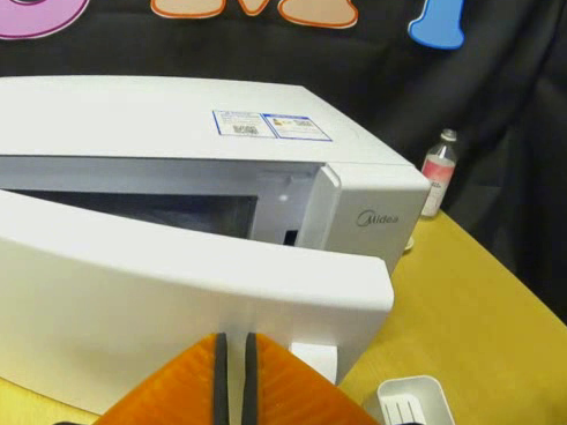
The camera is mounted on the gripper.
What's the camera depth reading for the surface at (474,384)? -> 35.4 cm
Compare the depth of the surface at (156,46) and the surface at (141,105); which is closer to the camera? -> The surface at (141,105)
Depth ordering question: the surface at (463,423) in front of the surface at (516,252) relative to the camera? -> Yes
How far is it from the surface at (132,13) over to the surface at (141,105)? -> 36.1 cm
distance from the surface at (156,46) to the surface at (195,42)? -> 6.8 cm
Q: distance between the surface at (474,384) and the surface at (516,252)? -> 72.3 cm
